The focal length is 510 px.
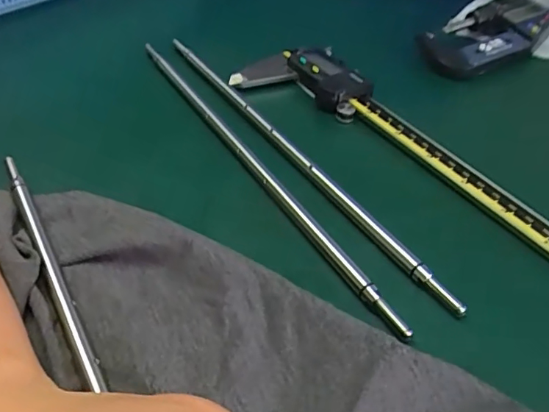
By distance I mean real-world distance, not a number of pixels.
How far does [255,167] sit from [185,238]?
67mm

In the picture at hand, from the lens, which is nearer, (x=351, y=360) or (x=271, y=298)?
(x=351, y=360)

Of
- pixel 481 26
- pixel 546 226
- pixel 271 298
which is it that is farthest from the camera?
pixel 481 26

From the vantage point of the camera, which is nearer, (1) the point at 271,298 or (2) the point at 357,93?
(1) the point at 271,298

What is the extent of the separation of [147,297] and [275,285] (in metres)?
0.054

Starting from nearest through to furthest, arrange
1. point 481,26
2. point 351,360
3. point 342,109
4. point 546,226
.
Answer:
point 351,360
point 546,226
point 342,109
point 481,26

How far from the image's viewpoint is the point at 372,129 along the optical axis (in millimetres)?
302

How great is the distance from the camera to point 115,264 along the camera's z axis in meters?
0.223

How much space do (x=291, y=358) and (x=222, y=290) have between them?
1.54 inches

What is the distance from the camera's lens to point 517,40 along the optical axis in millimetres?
363

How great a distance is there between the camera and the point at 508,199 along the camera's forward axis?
0.819ft

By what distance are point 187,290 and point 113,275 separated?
3.3cm

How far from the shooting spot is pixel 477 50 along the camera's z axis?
35.4cm

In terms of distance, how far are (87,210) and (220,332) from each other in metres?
0.095

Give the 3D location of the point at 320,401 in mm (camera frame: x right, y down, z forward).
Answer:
(16, 67, 174)

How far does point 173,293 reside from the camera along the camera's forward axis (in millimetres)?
213

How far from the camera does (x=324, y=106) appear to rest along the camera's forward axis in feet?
1.061

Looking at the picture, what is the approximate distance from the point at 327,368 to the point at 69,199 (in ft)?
0.499

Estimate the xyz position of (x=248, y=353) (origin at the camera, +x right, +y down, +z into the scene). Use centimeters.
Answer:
(-1.0, 5.5, 19.0)

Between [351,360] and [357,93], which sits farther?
[357,93]

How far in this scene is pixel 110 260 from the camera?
0.224 m

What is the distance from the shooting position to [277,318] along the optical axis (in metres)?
0.200

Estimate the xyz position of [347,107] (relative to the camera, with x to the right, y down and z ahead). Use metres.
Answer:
(0.044, -0.059, 0.314)
